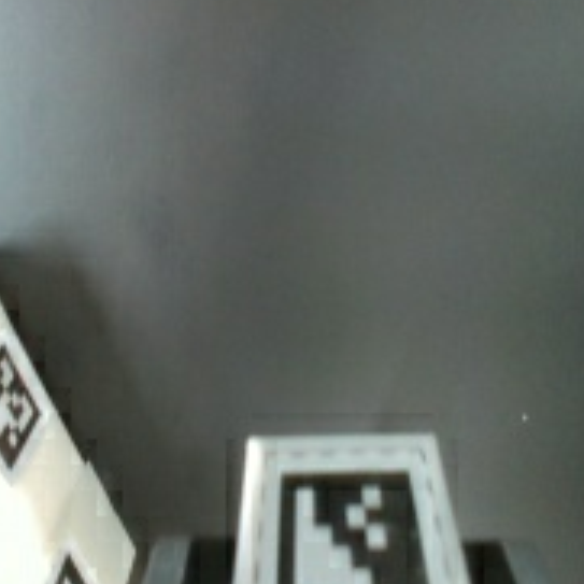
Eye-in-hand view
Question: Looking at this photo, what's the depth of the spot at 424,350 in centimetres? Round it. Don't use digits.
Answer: nineteen centimetres

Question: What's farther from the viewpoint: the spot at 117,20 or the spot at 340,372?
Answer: the spot at 340,372

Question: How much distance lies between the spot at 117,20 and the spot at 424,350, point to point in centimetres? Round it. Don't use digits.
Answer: twelve centimetres

